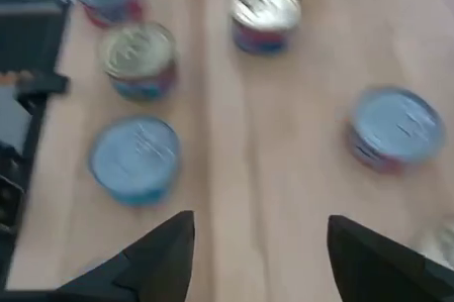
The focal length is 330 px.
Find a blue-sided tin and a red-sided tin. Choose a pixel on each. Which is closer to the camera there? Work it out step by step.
Blue-sided tin: at (134, 157), depth ≈ 30.6 cm
Red-sided tin: at (112, 2), depth ≈ 39.7 cm
Depths: 30.6 < 39.7
Closer: blue-sided tin
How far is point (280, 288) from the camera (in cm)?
28.1
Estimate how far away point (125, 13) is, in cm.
41.5
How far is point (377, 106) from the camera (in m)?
0.329
